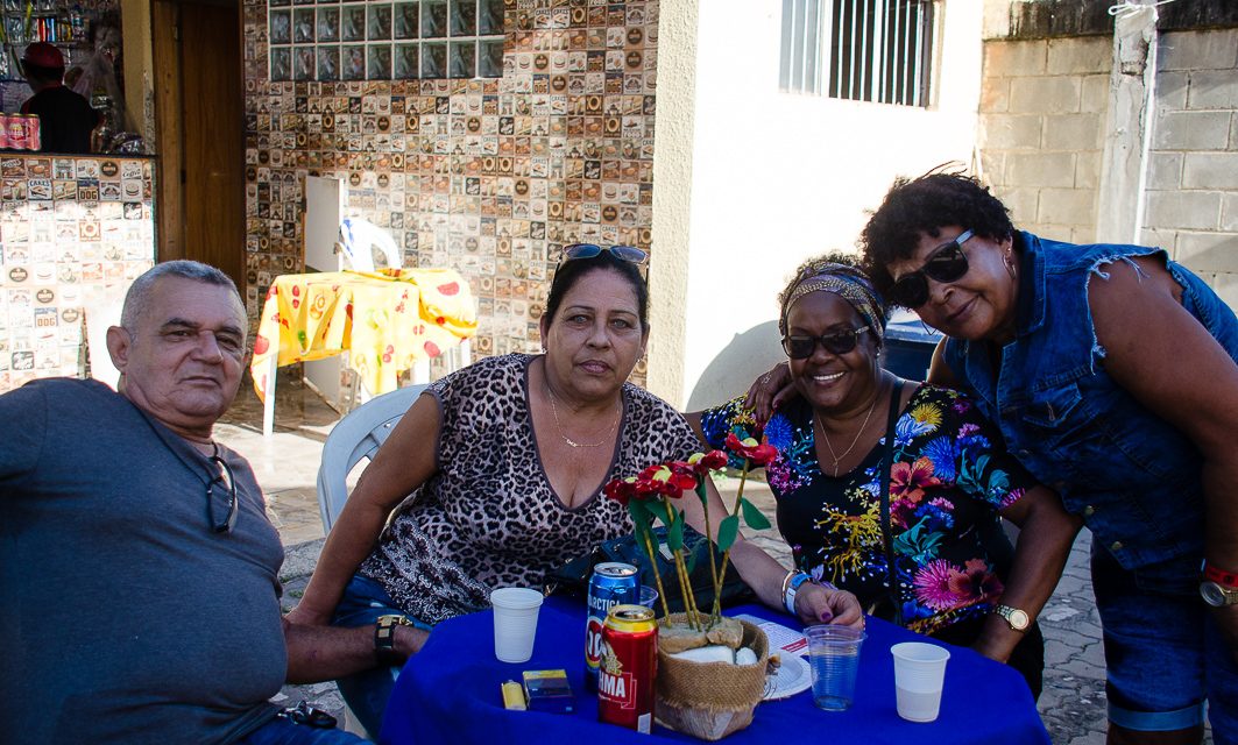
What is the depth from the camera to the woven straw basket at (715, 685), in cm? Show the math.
Edge pixels: (712, 617), (712, 741)
Physical size parallel to the image plane: about 20.2 cm
Size in pixels = 741 - 617 = 124 px
Focal length: about 1150 px
Depth = focal length * physical size / size in pixels = 1150 * 20.2 / 124 = 187.3 cm
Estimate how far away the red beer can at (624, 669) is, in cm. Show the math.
Edge pixels: (632, 605), (623, 727)
Physical size parallel to the image plane: about 19.6 cm
Size in pixels = sqrt((632 - 623)^2 + (727 - 605)^2) = 122 px
Depth = focal length * physical size / size in pixels = 1150 * 19.6 / 122 = 184.8 cm
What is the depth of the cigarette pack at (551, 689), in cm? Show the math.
Edge pixels: (523, 691), (572, 691)
Physical size parallel to the image plane: about 8.4 cm
Size in pixels = 572 - 523 = 49 px
Depth = focal length * physical size / size in pixels = 1150 * 8.4 / 49 = 197.1 cm
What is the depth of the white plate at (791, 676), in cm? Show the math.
Edge pixels: (785, 652), (785, 698)
Physical size parallel to the image plane: about 8.6 cm
Size in pixels = 698 - 652 = 46 px
Depth = focal length * physical size / size in pixels = 1150 * 8.6 / 46 = 215.0 cm
